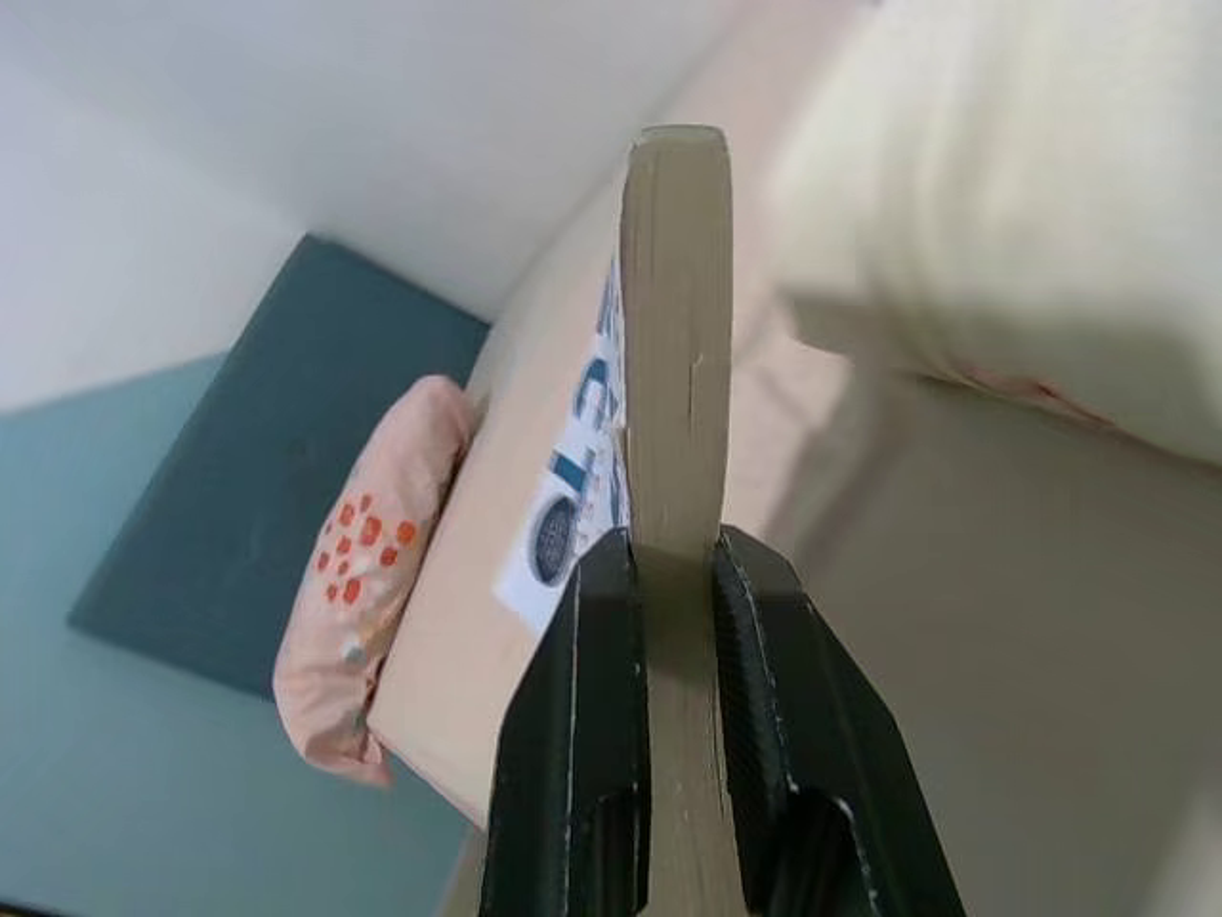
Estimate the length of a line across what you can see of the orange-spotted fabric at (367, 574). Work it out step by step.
True size: about 57.4 cm
Edge pixels: (322, 766), (413, 387)
Size in pixels = sqrt((413 - 322)^2 + (766 - 387)^2) = 390 px
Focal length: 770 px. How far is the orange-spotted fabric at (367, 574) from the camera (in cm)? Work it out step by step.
Depth = focal length * true size / size in pixels = 770 * 57.4 / 390 = 113.3 cm
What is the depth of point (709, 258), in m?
0.096
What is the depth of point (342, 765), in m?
1.129
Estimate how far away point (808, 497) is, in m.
0.277
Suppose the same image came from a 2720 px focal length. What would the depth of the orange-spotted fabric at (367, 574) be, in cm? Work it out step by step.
Depth = focal length * true size / size in pixels = 2720 * 57.4 / 390 = 400.3 cm
